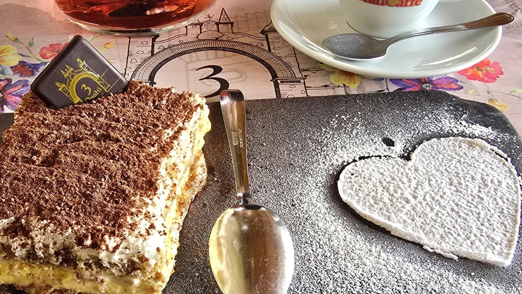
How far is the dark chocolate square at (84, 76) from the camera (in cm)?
27.2
